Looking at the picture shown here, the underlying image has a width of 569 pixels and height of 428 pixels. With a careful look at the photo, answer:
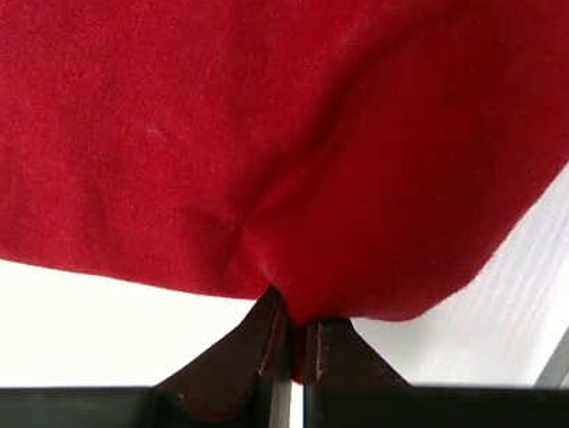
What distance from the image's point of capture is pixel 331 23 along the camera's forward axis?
0.12m

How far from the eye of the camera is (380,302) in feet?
0.45

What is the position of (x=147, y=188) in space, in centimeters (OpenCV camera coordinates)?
(-3.5, -0.6, 14.6)

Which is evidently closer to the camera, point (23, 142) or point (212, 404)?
point (212, 404)

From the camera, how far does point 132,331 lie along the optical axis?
0.572 feet

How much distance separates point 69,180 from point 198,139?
37mm

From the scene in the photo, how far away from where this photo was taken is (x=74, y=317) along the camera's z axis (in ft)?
0.57

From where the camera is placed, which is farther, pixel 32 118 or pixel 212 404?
pixel 32 118

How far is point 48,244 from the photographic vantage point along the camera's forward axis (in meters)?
0.16

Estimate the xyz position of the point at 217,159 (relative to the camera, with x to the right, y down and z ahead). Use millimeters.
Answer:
(-16, -14, 139)

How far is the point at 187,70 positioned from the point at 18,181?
0.183 ft

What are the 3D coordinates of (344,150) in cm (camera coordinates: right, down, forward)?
(1.4, -1.5, 12.9)

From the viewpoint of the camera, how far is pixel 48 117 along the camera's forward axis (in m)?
0.14

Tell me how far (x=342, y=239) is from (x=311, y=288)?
0.046 ft

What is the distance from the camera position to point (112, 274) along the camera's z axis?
160 mm

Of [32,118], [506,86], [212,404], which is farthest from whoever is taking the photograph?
[32,118]

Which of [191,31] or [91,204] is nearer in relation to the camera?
[191,31]

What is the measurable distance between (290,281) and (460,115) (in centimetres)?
5.5

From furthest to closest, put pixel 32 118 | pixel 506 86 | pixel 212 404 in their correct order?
pixel 32 118 > pixel 506 86 > pixel 212 404

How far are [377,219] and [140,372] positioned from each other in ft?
0.33

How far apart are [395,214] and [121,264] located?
0.260 feet

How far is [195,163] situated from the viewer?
5.53 inches

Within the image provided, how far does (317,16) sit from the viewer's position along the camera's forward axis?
0.12m
